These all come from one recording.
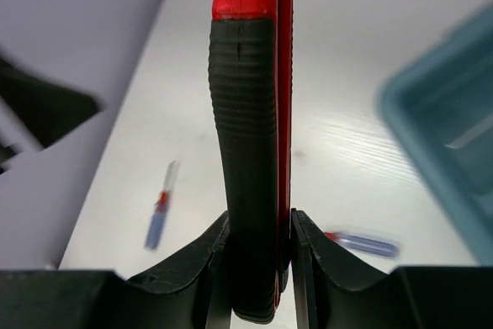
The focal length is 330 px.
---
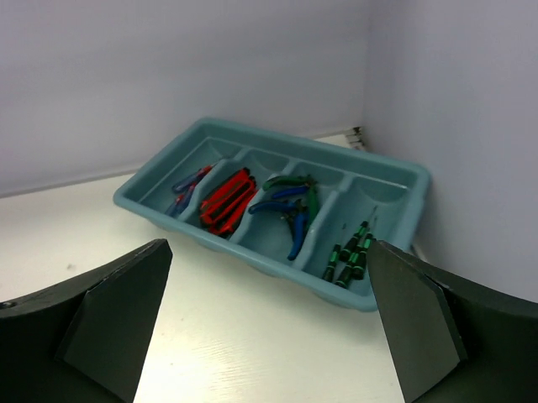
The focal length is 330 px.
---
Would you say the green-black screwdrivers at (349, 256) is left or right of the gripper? Right
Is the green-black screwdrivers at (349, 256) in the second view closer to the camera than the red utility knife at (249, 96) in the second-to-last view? Nope
